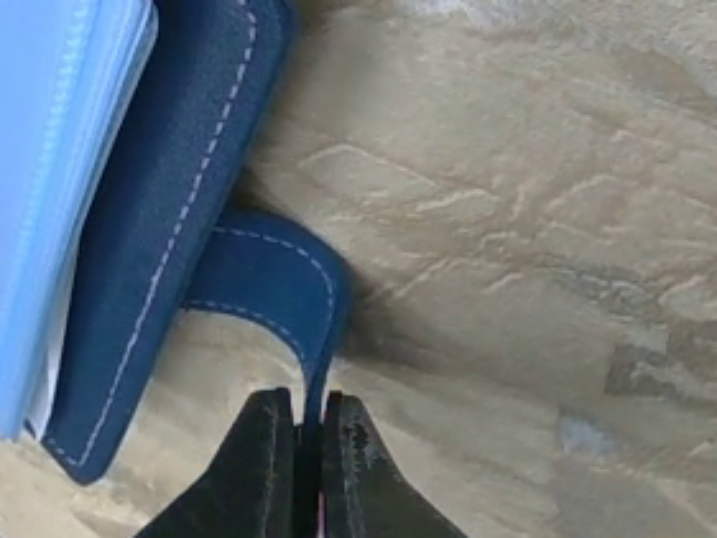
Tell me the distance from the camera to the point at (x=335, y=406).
Around 135 millimetres.
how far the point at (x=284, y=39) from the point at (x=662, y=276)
Around 57 millimetres.
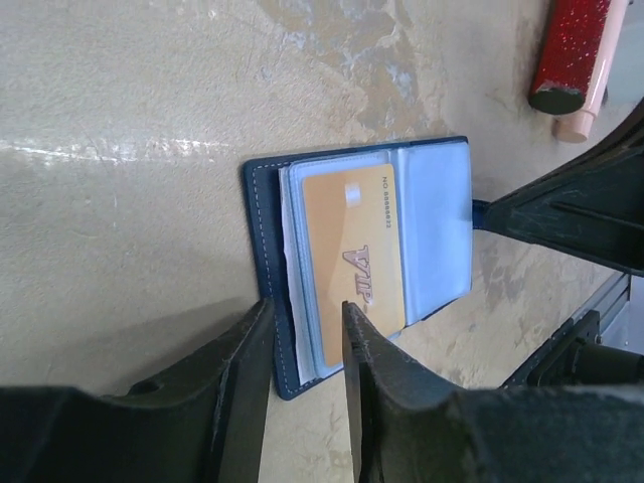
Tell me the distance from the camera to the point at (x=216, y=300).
Around 147 millimetres.
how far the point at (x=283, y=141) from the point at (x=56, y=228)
Around 86 millimetres.
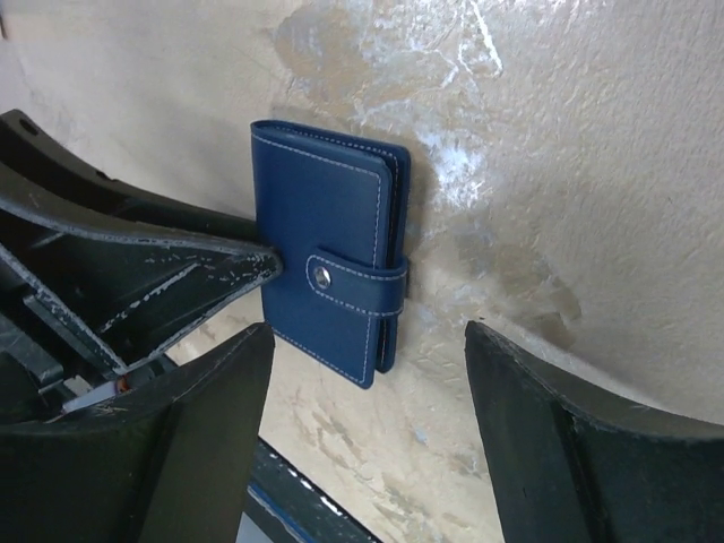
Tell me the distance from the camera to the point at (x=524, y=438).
Around 91 millimetres.
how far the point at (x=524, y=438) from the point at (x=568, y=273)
Around 66 millimetres.
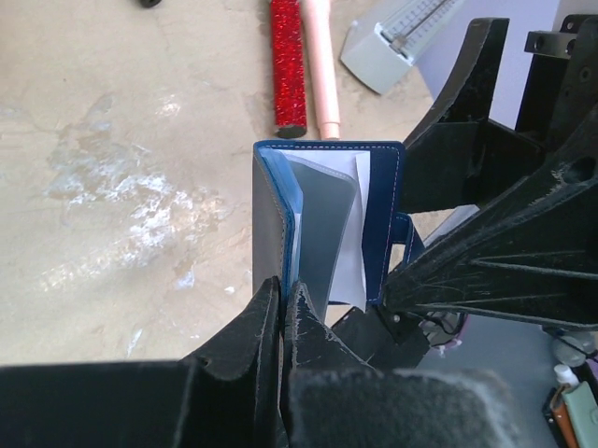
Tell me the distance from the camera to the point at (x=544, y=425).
Around 640 millimetres.
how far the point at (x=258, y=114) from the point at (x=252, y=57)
Around 79 millimetres.
